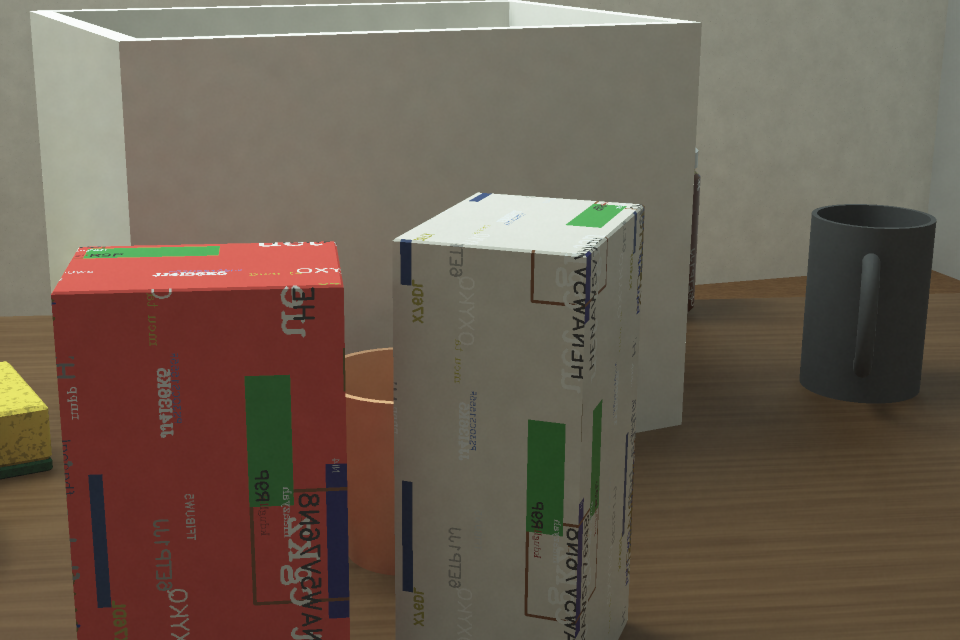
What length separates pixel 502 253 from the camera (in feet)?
1.50

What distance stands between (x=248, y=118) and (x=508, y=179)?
5.42 inches

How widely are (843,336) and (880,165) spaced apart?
3243 millimetres

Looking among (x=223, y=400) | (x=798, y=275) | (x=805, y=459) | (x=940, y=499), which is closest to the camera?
(x=223, y=400)

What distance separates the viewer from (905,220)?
2.819 feet

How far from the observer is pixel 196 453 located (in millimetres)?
462

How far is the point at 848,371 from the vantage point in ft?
2.73

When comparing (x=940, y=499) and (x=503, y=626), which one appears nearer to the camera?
(x=503, y=626)

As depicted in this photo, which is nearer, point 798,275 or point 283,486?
point 283,486

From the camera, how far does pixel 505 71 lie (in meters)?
0.69

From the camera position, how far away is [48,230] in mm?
801

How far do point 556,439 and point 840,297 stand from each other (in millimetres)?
403

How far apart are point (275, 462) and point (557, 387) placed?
0.313ft

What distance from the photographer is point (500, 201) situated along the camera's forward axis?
529 millimetres

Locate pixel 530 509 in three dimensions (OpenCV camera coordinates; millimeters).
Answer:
(17, 63, 477)

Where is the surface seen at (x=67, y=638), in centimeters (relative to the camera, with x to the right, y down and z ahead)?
(-16.1, 12.4, 55.7)

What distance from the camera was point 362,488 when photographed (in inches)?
23.62

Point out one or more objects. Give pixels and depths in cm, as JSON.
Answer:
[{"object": "mug", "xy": [866, 302], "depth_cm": 78.2}]
